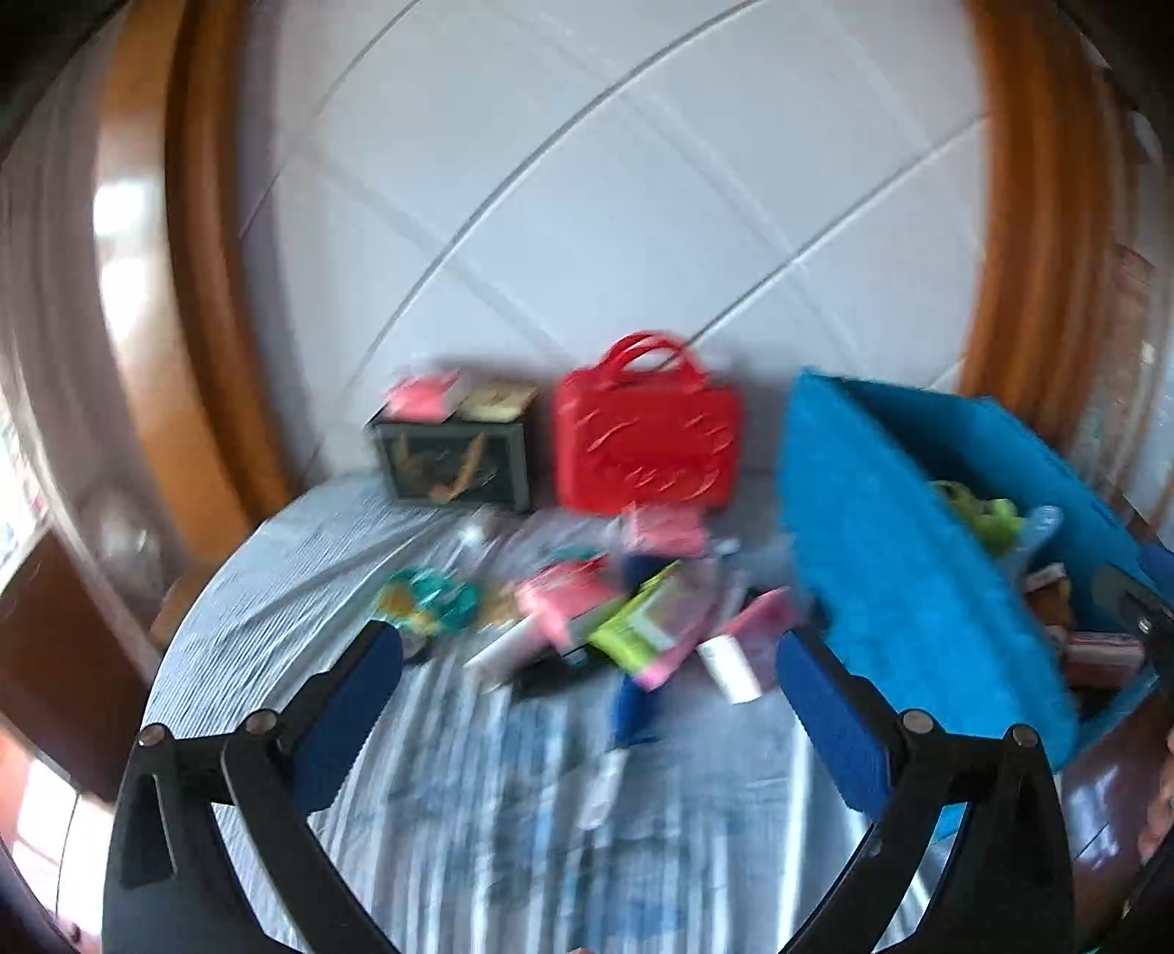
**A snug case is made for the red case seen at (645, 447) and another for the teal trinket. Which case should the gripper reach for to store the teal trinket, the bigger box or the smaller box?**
the smaller box

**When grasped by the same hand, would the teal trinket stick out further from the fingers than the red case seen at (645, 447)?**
no

